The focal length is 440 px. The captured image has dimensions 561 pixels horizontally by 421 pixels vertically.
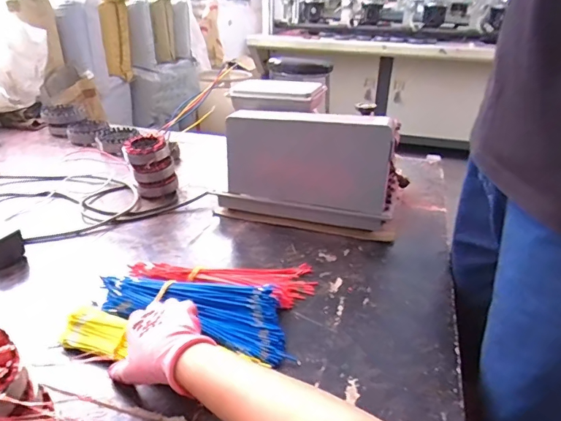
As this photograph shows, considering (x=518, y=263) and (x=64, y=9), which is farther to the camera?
(x=64, y=9)

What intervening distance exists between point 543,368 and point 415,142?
2.27 meters

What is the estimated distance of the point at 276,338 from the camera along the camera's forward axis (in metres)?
0.53

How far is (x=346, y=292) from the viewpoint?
0.64 meters

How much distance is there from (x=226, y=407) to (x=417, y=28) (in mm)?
2541

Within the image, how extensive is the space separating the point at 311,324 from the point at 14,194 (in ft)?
2.28

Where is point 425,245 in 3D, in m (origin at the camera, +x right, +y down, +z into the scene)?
(0.255, 0.062, 0.768)

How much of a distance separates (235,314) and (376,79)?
2305 mm

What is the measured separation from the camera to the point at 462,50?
2.19 m

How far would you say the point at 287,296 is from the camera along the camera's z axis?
61.5 centimetres

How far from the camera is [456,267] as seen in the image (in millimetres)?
653

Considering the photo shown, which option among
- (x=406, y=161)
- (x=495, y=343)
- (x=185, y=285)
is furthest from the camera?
(x=406, y=161)

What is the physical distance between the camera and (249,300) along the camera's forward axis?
1.851ft

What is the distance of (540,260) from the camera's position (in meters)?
0.42

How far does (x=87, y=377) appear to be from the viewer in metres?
0.50

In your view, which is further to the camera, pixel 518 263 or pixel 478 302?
pixel 478 302

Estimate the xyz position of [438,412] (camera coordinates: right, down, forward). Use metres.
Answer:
(0.166, 0.212, 0.457)

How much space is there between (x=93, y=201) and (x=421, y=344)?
702 millimetres

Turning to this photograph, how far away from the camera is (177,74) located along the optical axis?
2.41 metres

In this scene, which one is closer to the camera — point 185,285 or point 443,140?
point 185,285

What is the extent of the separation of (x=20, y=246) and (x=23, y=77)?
1.10 m

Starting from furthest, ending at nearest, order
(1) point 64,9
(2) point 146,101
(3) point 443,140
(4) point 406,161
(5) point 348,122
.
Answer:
(3) point 443,140 → (2) point 146,101 → (1) point 64,9 → (4) point 406,161 → (5) point 348,122

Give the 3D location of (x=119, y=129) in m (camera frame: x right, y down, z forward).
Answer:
(-0.450, -0.228, 1.219)
